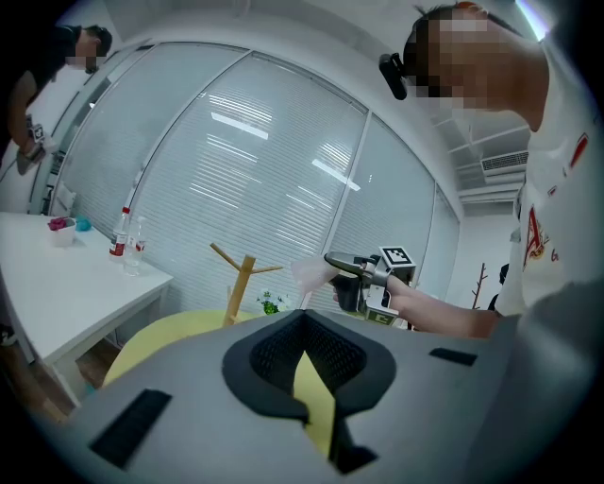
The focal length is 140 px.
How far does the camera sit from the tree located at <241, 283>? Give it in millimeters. 249mm
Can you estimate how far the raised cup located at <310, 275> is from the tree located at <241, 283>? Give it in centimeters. 14.3cm
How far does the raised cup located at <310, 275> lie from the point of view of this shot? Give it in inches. 11.8in
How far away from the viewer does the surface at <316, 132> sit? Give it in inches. 30.1in
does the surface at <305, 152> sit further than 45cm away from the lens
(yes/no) yes
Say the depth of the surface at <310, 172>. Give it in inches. 30.1in
